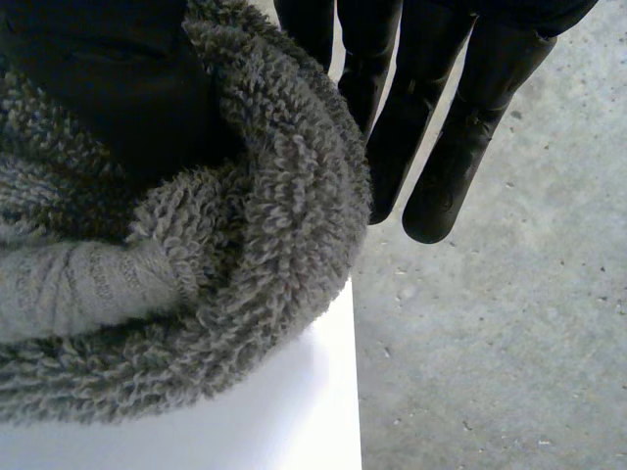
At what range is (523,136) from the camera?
44.6 cm

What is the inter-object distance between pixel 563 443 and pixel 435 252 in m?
0.345

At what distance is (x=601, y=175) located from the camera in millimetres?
449

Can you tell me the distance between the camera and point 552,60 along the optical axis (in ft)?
1.389

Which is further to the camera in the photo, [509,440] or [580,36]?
[509,440]

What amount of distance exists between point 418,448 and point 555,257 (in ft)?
1.105

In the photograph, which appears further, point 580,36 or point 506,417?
point 506,417

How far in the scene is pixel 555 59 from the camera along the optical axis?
42.3 centimetres

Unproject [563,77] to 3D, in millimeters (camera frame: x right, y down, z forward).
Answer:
(284, -172, 427)

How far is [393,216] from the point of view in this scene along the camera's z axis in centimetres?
48.5

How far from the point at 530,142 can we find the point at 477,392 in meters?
0.341

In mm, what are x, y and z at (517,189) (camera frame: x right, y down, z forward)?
(250, -51, 462)

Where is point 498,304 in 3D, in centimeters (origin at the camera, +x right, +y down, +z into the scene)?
(24.5, 9.4, 50.0)

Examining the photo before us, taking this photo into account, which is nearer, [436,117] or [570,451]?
[436,117]

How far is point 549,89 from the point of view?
0.431 metres

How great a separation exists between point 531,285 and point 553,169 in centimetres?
14.7

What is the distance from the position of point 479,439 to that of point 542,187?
368 millimetres

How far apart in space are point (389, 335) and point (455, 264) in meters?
0.130

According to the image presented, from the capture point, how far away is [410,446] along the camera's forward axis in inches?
22.34

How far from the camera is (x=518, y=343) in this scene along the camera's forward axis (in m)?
0.512

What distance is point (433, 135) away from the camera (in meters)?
0.454
